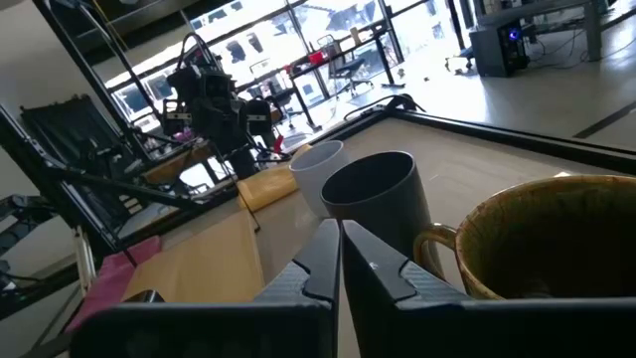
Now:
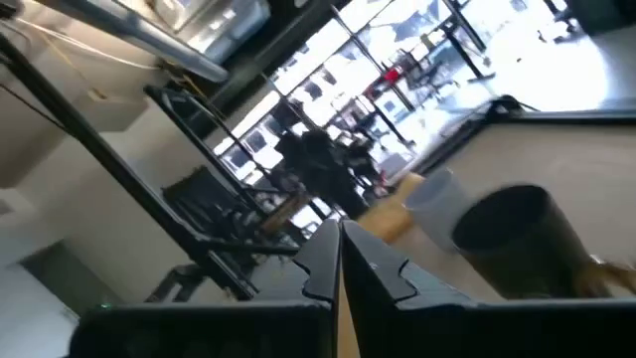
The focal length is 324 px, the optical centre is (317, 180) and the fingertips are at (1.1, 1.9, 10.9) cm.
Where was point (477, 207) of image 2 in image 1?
[350, 166]
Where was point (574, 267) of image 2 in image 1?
[416, 228]
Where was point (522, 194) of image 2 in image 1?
[392, 159]
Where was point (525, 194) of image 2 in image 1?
[394, 159]
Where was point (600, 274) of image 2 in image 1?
[433, 235]
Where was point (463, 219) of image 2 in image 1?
[335, 175]
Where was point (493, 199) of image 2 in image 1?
[366, 161]
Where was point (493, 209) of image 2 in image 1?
[364, 169]
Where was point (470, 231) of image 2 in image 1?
[339, 187]
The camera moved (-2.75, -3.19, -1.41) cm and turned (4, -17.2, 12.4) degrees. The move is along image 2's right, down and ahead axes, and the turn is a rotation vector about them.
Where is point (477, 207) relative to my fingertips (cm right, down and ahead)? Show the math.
In image 1: (350, 166)
Lens distortion: small
Corrected for the turn = (350, 166) rotated by (-4, 17.2, -12.4) degrees = (452, 170)
Disparity in y = 170 - 207 = -37 px
Pixels from centre = 170 - 180 = -10 px
Depth = (focal length * move down - pixels from centre * move ahead) / disparity = (324 * (-3.19) - (-10) * (-1.41)) / (-37) = (-1033.56 - 14.1) / (-37) = -1047.66 / (-37) = 28.3 cm
Right of the camera = (x - centre x) * depth / focal length = (477 - 317) * 28.3 / 324 = 14.0 cm
Down from the camera = (y - centre y) * depth / focal length = (207 - 180) * 28.3 / 324 = 2.4 cm
Offset = (right, down, depth) - fingertips = (14.0, 2.4, 28.3) - (1.1, 1.9, 10.9) = (12.9, 0.5, 17.4) cm
Between the fingers? no
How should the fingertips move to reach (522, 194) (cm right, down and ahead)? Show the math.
In image 1: (392, 159)
Lens distortion: small
Corrected for the turn = (392, 159) rotated by (-4, 17.2, -12.4) degrees = (500, 152)
Disparity in y = 152 - 194 = -42 px
Pixels from centre = 152 - 180 = -28 px
Depth = (focal length * move down - pixels from centre * move ahead) / disparity = (324 * (-3.19) - (-28) * (-1.41)) / (-42) = (-1033.56 - 39.48) / (-42) = -1073.04 / (-42) = 25.5 cm
Right of the camera: about 16.3 cm
Down from the camera: about 1.1 cm
Offset = (right, down, depth) - fingertips = (16.3, 1.1, 25.5) - (1.1, 1.9, 10.9) = (15.2, -0.8, 14.6) cm
Between the fingers? no
